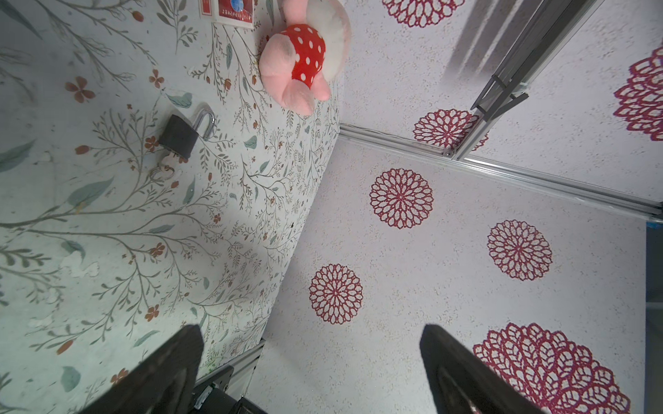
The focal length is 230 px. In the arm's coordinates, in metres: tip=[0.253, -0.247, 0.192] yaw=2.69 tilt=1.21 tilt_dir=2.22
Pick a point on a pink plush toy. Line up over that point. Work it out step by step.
Pink plush toy: at (305, 53)
Spot straight below the gripper: (20, 195)
Error right in the image ≈ 0.282 m
Error up in the image ≈ -0.015 m (measured parallel to the ground, though from here the point appears above the landing spot)
Image right, in the arm's axes = (cos(yaw), sin(yaw)) = (cos(2.69), sin(2.69)) = (-0.900, 0.436)
Image up, in the arm's axes = (-sin(yaw), cos(yaw)) = (-0.436, -0.900)
Move = error right × image right + error up × image up = 0.282 × (-0.900, 0.436) + (-0.015) × (-0.436, -0.900) = (-0.247, 0.136) m
Target = tip + move = (0.253, -0.247) + (-0.247, 0.136) = (0.006, -0.111) m
Distance to move = √((-0.247)² + 0.136²) = 0.282 m
Lined up already (within 0.02 m)? 0.282 ≥ 0.02, so no
